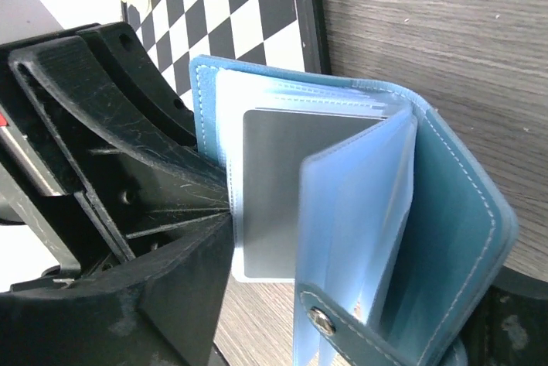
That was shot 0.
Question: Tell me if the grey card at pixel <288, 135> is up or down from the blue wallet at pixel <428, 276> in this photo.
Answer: up

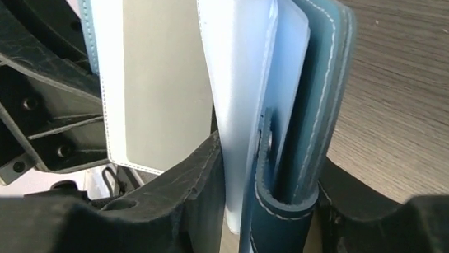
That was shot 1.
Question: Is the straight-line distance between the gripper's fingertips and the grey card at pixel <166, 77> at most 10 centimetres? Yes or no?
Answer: yes

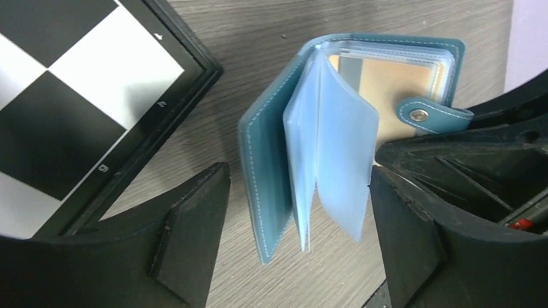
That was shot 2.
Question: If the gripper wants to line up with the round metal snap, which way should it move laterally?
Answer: right

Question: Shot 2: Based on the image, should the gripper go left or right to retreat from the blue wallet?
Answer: left

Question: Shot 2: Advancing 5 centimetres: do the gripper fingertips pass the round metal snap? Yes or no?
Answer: yes

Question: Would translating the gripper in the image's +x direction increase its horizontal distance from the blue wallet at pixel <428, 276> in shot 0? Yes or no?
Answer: no

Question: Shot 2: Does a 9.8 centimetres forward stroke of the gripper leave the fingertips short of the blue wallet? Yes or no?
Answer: no

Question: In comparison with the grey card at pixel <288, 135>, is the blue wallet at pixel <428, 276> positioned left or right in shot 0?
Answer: right

